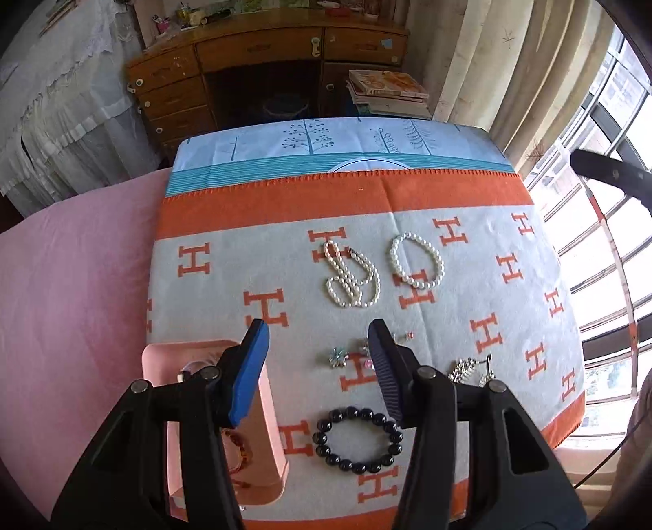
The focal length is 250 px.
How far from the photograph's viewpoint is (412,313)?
27.0 centimetres

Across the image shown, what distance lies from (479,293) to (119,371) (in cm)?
62.9

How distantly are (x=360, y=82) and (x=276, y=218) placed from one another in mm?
648

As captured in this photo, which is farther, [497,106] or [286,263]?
[497,106]

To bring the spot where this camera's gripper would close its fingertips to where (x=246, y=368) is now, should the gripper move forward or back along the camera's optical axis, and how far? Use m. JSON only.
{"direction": "back", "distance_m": 0.047}

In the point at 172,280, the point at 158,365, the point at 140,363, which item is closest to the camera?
the point at 158,365

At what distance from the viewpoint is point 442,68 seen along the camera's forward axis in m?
0.608

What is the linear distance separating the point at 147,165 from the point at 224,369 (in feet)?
4.763

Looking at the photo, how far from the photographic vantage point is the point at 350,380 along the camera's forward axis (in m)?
0.239

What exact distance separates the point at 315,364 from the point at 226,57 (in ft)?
3.484

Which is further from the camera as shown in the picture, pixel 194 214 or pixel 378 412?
pixel 194 214

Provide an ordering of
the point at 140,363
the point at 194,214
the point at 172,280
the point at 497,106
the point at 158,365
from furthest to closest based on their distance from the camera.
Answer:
the point at 497,106
the point at 140,363
the point at 194,214
the point at 172,280
the point at 158,365

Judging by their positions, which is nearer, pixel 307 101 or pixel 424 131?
pixel 424 131

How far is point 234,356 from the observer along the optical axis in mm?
88

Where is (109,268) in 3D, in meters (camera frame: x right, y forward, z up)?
(-0.472, 0.412, -0.030)

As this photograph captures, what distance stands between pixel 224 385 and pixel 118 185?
723mm

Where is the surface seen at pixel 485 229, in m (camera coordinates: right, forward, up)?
(0.254, 0.322, 0.040)

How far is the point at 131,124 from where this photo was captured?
84.4cm

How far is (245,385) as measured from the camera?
0.078 metres

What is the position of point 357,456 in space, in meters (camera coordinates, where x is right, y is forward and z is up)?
(0.041, 0.201, -0.215)

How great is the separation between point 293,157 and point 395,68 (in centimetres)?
85.9

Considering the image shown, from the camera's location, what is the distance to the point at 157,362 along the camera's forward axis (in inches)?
8.46

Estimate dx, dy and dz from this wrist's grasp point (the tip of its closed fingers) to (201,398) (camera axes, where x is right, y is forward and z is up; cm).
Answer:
(-3.6, -6.9, -0.9)

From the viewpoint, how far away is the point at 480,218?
0.330 meters

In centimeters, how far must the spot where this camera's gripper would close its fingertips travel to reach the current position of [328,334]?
13.9

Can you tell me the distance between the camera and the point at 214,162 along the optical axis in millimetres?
365

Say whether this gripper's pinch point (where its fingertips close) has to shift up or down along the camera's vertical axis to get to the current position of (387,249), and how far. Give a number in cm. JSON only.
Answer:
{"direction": "up", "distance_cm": 4.3}
